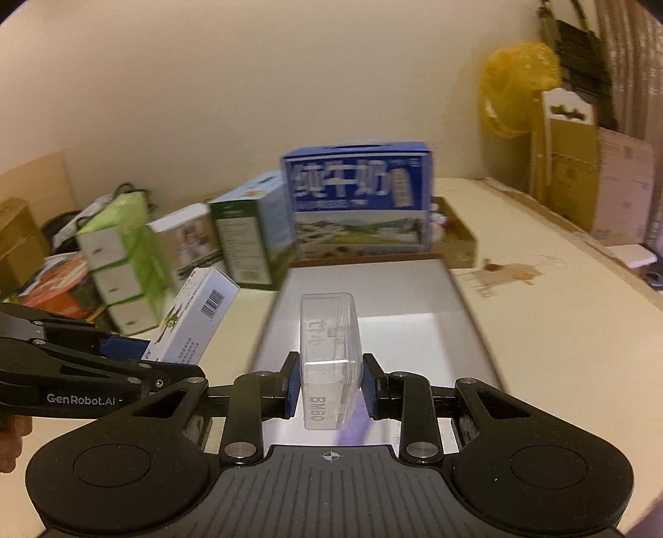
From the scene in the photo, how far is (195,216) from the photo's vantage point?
585 millimetres

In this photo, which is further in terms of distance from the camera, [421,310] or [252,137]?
[252,137]

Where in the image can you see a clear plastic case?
(329,360)

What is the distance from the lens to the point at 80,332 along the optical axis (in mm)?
155

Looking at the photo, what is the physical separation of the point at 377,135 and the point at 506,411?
1276 mm

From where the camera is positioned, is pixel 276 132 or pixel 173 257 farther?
pixel 276 132

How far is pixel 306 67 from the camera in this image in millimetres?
980

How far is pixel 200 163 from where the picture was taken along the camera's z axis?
113.4 centimetres

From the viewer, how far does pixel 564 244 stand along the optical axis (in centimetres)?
68.7

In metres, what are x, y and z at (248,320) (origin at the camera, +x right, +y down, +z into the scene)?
(-0.156, 0.063, 0.574)

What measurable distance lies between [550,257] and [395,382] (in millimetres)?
767

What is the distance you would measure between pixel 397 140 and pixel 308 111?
383 millimetres

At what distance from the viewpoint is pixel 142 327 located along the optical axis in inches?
22.45

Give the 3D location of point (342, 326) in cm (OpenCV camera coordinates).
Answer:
(0.5, 1.7, 13.7)

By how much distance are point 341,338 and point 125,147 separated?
4.711 feet

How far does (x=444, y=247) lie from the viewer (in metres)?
0.624

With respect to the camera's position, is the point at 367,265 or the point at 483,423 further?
the point at 367,265

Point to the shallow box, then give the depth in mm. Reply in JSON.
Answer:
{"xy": [468, 323], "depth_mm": 339}

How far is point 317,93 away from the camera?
1.044 meters
